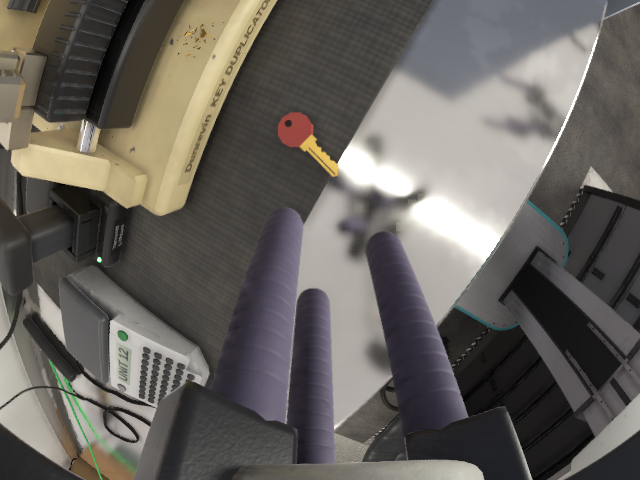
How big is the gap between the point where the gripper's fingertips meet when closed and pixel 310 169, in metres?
0.08

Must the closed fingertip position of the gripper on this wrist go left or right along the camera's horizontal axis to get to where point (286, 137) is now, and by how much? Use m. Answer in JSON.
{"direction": "left", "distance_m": 0.026}

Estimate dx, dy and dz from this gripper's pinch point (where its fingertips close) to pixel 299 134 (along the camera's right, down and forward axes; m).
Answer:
(-0.017, -0.078, 0.050)

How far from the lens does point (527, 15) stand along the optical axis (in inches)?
5.29

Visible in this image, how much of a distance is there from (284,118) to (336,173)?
0.173ft

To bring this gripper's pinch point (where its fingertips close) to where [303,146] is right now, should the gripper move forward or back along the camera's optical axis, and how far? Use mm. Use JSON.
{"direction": "forward", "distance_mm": 52}

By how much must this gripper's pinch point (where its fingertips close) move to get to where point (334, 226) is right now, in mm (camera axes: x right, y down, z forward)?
(7, -16, 71)

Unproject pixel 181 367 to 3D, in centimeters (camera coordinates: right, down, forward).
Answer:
(-13.6, 12.5, 24.8)

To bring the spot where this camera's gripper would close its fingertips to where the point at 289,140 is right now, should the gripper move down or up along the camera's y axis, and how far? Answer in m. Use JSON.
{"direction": "up", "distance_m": 0.075}

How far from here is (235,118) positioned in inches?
7.75

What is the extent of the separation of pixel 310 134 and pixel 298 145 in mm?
11

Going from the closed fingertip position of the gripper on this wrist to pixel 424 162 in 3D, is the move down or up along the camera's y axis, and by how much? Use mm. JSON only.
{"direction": "up", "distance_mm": 59}

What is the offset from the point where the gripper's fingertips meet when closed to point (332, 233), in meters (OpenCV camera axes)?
(0.006, -0.011, 0.073)

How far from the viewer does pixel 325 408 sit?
90 millimetres

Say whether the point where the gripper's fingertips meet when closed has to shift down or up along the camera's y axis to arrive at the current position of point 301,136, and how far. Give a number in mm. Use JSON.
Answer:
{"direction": "up", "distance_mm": 77}

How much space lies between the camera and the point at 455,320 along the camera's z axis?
133.0 centimetres

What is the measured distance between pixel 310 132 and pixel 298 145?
12mm

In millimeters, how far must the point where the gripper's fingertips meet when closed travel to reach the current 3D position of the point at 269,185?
90

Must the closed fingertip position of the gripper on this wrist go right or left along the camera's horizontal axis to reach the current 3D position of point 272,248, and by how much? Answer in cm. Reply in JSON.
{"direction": "left", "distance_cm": 1.9}

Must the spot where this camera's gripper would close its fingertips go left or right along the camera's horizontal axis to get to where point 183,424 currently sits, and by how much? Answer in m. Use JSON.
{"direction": "left", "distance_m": 0.024}
